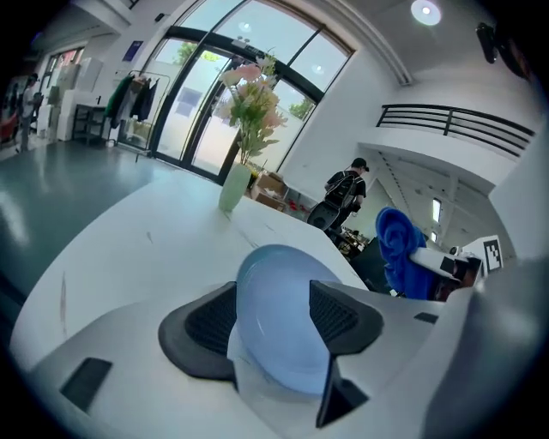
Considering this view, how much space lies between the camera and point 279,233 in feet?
1.266

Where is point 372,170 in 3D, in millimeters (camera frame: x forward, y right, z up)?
(2715, 2487, 1227)

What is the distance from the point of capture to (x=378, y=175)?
2.826m

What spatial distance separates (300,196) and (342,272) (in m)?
2.033

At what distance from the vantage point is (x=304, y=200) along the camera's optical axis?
2410mm

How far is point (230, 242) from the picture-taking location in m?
0.244

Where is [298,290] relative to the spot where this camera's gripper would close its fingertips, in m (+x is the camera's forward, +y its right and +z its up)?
(0.113, 0.036, -0.082)

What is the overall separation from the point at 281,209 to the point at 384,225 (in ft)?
5.939

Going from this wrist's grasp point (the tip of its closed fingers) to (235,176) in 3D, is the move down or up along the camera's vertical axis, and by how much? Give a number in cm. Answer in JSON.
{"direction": "up", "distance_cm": 15.2}

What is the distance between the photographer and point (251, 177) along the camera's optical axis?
87.70 inches

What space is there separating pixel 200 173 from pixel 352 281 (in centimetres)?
278.6

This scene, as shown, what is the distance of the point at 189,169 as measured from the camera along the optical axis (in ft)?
7.062

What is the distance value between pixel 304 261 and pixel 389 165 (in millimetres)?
3998

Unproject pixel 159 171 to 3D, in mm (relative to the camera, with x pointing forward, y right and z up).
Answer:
(1643, -1900, 783)

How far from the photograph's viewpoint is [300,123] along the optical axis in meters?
2.210

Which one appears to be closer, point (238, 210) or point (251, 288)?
point (251, 288)

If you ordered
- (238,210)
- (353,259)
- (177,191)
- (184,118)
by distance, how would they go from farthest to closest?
(184,118) > (353,259) > (238,210) > (177,191)

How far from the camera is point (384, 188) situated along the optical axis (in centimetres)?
310.1

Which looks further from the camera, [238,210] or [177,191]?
[238,210]

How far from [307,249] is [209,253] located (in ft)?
0.950

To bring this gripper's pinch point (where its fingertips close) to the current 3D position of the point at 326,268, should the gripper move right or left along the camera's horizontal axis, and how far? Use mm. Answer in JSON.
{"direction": "right", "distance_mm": 111}

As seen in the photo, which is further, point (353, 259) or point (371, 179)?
point (371, 179)

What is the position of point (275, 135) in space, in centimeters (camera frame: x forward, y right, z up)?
(225.9, 2.3, 160.1)

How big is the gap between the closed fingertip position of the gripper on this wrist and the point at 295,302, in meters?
0.130

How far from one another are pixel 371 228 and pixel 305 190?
3.294 m

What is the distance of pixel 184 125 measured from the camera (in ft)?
5.701

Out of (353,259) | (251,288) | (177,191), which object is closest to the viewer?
(251,288)
